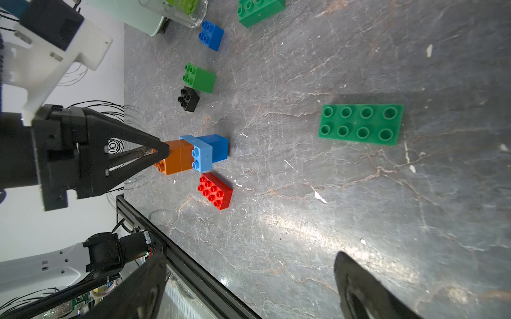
### Sideways, where's the blue square at (211, 34) compared to the fingertips (mm)?
left 64 mm

### What advance is still needed to bring the fingertips level with the blue square at (211, 34) (mm)?
275 mm

